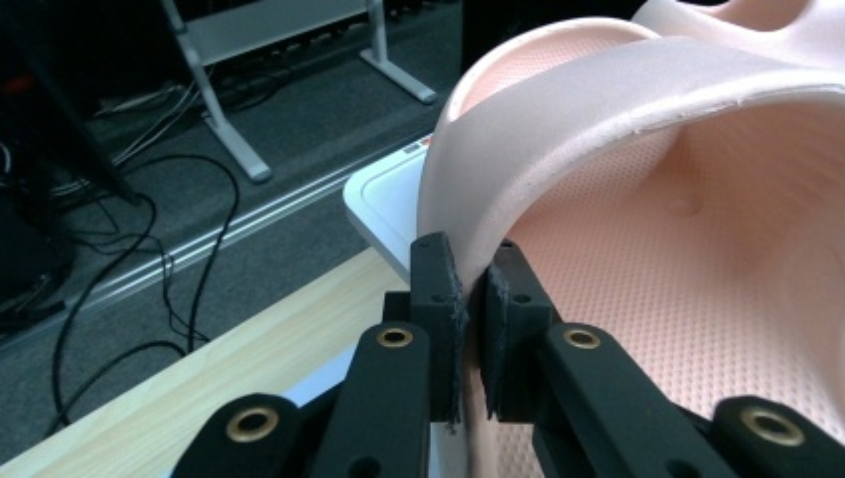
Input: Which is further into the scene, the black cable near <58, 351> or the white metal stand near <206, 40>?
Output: white metal stand
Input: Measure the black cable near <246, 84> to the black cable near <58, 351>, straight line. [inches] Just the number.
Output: 47.8
